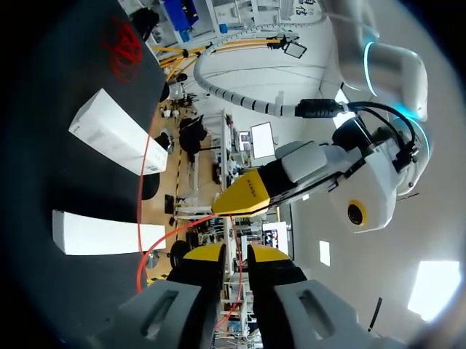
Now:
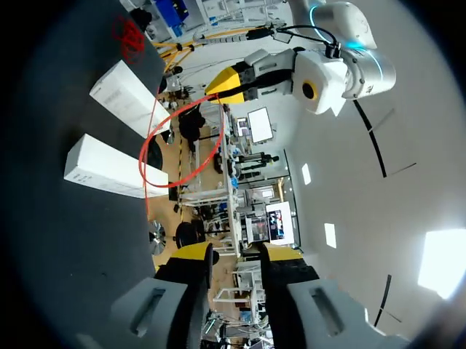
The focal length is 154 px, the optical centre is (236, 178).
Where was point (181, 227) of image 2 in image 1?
[176, 245]
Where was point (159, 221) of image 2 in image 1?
hidden
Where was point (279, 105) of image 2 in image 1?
[283, 121]
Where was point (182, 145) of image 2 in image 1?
[181, 156]
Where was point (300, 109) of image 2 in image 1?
[303, 124]
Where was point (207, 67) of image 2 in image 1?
[213, 76]
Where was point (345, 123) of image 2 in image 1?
hidden
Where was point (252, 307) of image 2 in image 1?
[241, 319]
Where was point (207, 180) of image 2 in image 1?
[204, 191]
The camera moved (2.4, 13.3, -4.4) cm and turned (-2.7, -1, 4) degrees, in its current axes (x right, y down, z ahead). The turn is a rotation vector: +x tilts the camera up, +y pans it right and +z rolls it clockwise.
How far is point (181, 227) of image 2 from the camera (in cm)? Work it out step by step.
Same point in image 1: (176, 245)
Lens distortion: too large to triangulate
Estimated depth: about 124.2 cm
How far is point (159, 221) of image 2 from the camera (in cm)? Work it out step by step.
Same point in image 1: hidden, so can't triangulate
Estimated depth: about 149.6 cm
